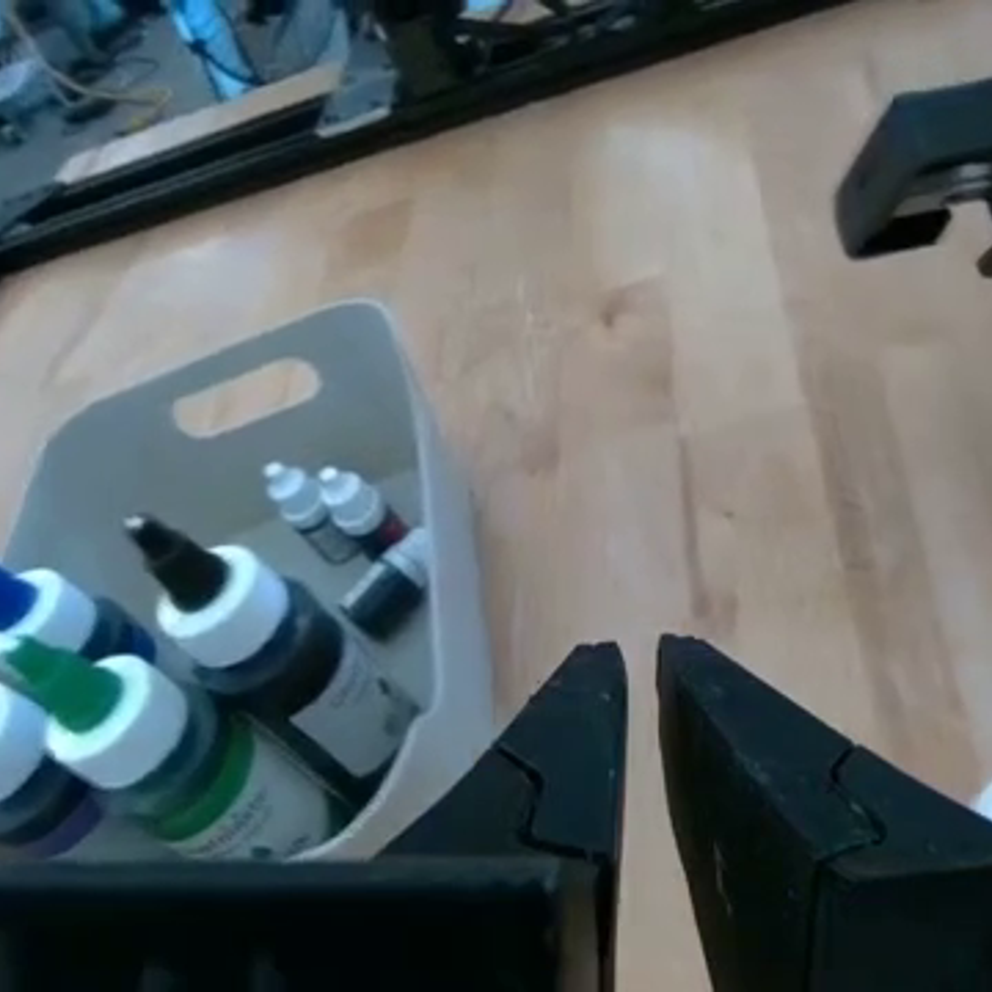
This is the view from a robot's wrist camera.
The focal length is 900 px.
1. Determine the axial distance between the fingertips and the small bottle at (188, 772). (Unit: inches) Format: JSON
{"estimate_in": 3.0}
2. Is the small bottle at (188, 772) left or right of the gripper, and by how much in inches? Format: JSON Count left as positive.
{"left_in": 3.7}
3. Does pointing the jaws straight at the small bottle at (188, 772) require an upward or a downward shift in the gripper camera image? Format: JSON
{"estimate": "down"}
